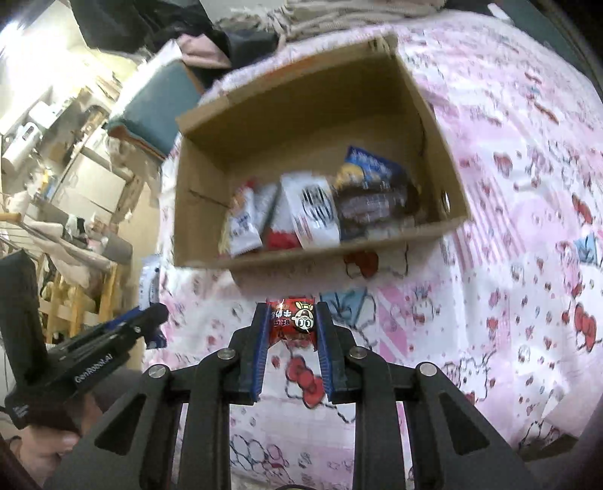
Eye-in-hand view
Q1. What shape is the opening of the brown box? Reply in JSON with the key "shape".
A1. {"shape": "rectangular"}

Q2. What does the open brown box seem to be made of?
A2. It seems to be made of cardboard.

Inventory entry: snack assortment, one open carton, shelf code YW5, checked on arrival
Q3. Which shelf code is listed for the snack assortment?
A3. The snack assortment is listed under shelf code YW5.

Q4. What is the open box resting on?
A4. A printed bedsheet

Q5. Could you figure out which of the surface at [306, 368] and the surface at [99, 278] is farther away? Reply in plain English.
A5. The surface at [99, 278] is further.

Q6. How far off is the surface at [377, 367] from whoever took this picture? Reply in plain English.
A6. About 2.7 in from the camera.

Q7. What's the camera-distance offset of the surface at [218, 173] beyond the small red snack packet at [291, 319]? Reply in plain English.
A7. By about 8.6 in.

